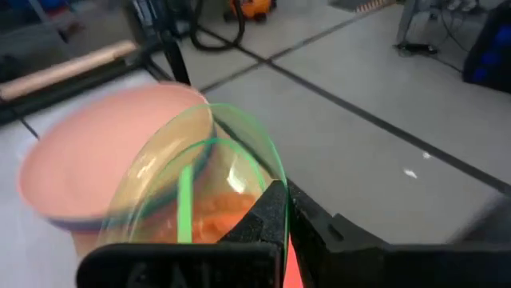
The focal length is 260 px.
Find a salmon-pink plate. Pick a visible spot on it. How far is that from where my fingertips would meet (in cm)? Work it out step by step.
Where the fingertips would meet: pixel (281, 189), depth ≈ 10.9 cm
Salmon-pink plate: pixel (77, 163), depth ≈ 25.0 cm
Ahead = object depth - fingertip depth = 25.0 - 10.9 = 14.1 cm
Right of the fingertips ≈ -18.7 cm
Down from the fingertips ≈ 0.0 cm
Straight-line distance = √(ahead² + right² + down²) = √(14.1² + (-18.7)² + 0.0²) = 23.4 cm
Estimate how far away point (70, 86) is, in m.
0.49
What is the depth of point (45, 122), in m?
0.44
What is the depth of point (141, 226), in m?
0.17
